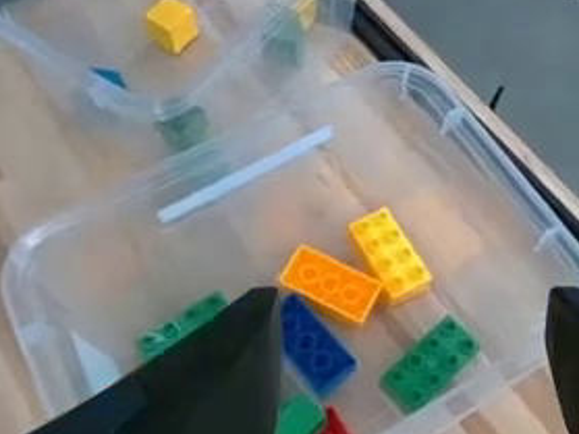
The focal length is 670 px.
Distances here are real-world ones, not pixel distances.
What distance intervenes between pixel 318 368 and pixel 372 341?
0.147 ft

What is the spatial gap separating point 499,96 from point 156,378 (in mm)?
1619

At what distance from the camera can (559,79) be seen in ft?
5.267

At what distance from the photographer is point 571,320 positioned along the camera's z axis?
92 millimetres

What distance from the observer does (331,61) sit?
58.0 centimetres

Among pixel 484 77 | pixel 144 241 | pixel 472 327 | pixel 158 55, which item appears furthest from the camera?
pixel 484 77

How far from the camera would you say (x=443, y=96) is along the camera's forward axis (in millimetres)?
381

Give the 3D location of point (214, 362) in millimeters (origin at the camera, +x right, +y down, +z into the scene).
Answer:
(-8, 17, 79)

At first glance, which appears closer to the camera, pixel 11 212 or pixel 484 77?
pixel 11 212

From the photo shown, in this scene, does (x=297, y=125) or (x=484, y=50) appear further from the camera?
(x=484, y=50)

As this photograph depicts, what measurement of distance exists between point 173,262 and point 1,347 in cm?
12.6

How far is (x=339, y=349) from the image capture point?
0.447 m

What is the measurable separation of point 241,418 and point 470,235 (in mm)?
435

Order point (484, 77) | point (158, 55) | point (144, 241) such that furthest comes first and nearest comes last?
1. point (484, 77)
2. point (158, 55)
3. point (144, 241)

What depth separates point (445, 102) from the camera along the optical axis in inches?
15.00

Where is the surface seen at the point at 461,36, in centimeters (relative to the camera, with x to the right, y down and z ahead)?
(44.3, -46.3, 168.0)

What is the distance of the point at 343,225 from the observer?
1.658ft

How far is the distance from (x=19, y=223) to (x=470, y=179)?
1.124ft

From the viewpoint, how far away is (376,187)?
1.702 ft

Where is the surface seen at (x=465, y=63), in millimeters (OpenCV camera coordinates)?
(443, -385, 1642)

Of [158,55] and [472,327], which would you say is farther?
[158,55]

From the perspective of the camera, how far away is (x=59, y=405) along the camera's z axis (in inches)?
12.23

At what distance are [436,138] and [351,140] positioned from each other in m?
0.069
